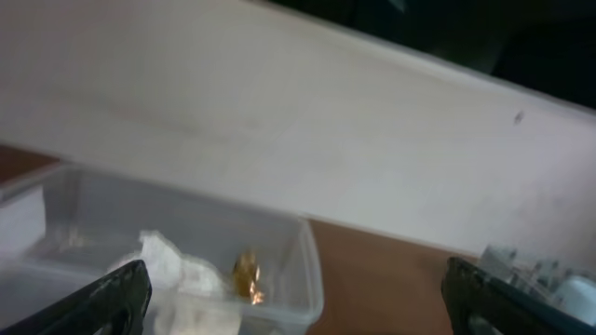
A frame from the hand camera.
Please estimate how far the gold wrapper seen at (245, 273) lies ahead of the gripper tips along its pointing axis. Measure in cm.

21.2 centimetres.

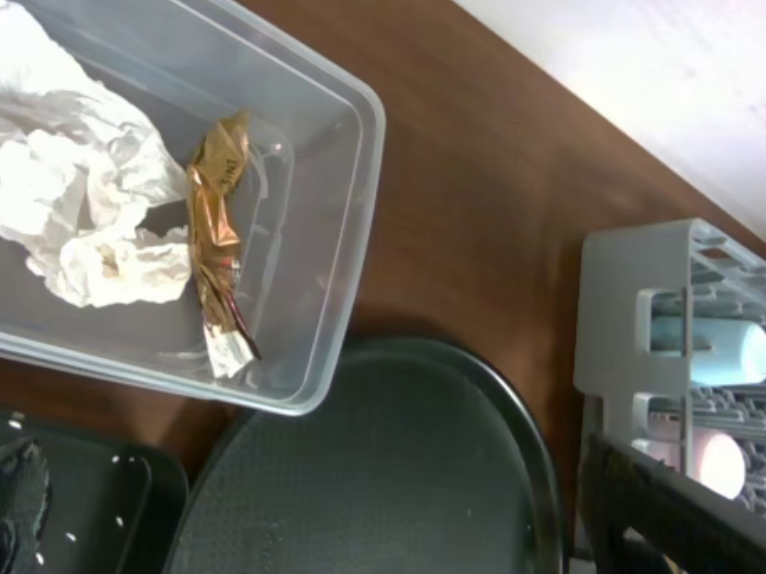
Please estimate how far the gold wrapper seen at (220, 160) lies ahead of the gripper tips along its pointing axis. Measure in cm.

25.4 centimetres.

